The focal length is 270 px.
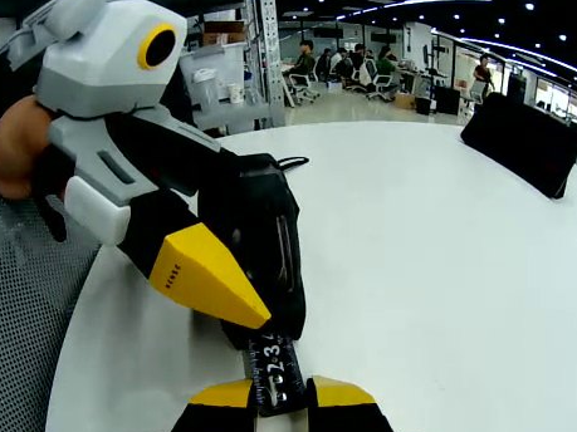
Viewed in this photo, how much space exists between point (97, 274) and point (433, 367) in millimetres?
262

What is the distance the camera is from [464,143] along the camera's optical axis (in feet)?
1.386

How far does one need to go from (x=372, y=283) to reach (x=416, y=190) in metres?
0.151

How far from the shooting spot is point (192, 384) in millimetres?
112

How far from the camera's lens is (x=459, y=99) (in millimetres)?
3592

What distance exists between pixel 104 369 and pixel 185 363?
0.189ft

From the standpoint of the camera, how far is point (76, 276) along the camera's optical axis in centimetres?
18.5

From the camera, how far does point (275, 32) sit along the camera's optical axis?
29.81 inches

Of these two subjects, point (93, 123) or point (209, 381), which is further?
point (209, 381)

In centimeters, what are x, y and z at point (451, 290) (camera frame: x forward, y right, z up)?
(15.4, 11.4, -4.7)

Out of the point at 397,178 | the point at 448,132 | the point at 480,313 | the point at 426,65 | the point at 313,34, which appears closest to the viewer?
the point at 480,313

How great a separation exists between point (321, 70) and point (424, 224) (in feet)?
16.673

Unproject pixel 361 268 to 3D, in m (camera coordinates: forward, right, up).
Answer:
(0.178, 0.051, -0.035)

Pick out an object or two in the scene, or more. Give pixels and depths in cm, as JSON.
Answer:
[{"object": "blade", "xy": [274, 373], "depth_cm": 10.3}]

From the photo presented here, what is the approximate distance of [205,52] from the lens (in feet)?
3.039

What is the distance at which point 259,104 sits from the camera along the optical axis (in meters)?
0.929

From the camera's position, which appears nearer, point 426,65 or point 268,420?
point 268,420

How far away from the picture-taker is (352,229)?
0.215 meters
